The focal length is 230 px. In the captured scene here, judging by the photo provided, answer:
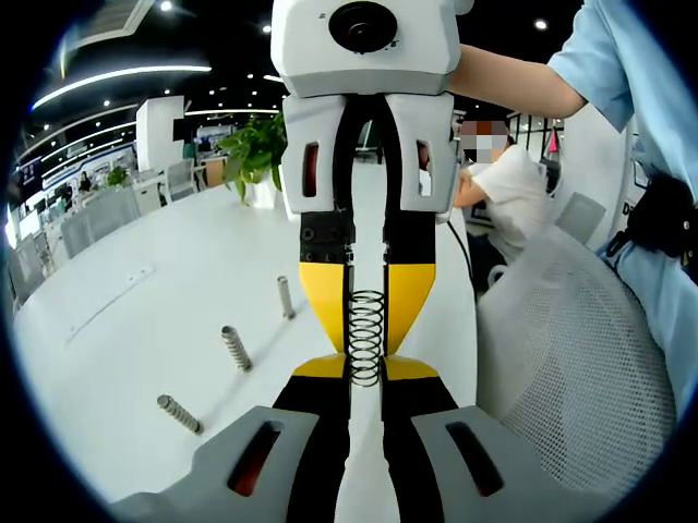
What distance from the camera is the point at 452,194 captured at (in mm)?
93

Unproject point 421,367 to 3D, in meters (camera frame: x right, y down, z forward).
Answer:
(0.027, 0.049, 0.088)

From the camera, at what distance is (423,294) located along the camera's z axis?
97mm

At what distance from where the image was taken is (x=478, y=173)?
0.726 meters

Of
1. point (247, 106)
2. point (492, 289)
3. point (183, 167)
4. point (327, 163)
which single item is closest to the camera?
point (327, 163)

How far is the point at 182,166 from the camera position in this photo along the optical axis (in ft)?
7.259

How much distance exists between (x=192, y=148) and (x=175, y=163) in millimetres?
751

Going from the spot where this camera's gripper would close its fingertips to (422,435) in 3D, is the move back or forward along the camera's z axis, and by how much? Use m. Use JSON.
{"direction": "back", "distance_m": 0.070}

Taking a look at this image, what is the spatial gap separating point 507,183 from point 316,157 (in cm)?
81.4

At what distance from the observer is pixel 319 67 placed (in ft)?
0.230

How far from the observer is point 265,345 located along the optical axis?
0.767 ft

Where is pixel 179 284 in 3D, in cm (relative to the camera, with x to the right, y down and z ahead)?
(-31.4, 5.3, 31.4)

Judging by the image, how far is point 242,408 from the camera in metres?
0.161

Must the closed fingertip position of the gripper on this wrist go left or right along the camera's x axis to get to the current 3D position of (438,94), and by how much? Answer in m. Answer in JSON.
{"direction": "right", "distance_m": 0.035}

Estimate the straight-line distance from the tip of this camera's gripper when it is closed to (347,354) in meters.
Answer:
0.016

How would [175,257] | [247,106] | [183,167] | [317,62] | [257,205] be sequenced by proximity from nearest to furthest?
1. [317,62]
2. [175,257]
3. [257,205]
4. [183,167]
5. [247,106]

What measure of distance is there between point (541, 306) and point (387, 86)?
0.247 meters

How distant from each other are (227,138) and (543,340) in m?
0.888

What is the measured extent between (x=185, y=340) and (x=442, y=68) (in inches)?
13.75

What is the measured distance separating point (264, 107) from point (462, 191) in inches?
250.35

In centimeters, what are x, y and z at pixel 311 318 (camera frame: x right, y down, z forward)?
(-5.9, 8.0, 27.9)

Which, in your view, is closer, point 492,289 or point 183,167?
point 492,289

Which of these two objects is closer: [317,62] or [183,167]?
[317,62]

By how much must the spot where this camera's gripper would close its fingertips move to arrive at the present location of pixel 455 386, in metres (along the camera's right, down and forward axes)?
(0.094, 0.074, 0.076)

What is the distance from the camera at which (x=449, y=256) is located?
0.432 meters

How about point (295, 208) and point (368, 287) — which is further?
point (368, 287)

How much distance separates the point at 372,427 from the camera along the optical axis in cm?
15.9
